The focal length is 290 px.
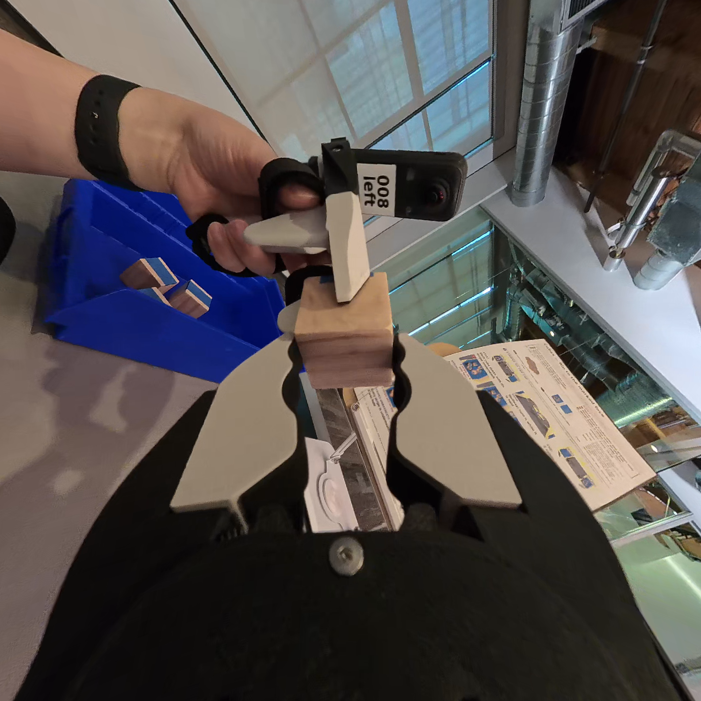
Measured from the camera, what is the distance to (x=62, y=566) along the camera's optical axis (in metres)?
0.199

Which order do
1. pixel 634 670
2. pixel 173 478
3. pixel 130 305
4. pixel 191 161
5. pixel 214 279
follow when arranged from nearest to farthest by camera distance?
pixel 634 670, pixel 173 478, pixel 191 161, pixel 130 305, pixel 214 279

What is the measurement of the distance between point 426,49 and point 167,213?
317.4 cm

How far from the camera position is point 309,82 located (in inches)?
90.85

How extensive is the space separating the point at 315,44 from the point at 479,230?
3.011 metres

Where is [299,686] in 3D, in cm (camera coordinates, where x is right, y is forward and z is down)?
(-0.6, 3.8, 4.3)

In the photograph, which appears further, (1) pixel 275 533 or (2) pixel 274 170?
(2) pixel 274 170

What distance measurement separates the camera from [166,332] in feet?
0.973

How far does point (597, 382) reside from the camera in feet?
13.364

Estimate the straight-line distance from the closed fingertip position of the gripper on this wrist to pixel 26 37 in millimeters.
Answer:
2879

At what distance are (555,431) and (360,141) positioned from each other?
3.134 metres

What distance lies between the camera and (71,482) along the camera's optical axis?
8.86 inches

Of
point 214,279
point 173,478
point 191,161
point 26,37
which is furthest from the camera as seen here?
point 26,37

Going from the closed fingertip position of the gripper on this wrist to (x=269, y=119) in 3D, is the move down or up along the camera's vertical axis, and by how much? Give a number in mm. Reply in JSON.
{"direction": "up", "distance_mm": 1866}

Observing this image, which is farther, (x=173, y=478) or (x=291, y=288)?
(x=291, y=288)

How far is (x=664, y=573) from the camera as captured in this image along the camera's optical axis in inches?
128.30

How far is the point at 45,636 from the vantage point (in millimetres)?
45

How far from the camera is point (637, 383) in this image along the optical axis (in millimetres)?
3191

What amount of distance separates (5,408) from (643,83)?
12.464ft

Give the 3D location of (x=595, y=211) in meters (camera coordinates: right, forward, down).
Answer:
(2.305, 2.769, -1.308)

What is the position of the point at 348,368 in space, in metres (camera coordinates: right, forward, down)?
(-0.001, 0.130, 0.008)

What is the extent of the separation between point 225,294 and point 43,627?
0.454m

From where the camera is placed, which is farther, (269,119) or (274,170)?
(269,119)

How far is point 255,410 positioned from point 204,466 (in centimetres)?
2.0

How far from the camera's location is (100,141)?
0.188m

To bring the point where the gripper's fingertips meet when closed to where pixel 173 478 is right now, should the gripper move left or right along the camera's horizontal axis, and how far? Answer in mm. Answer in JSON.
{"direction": "left", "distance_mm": 39}

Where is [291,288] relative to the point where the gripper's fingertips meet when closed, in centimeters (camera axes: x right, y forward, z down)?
(-4.1, 6.6, -3.8)
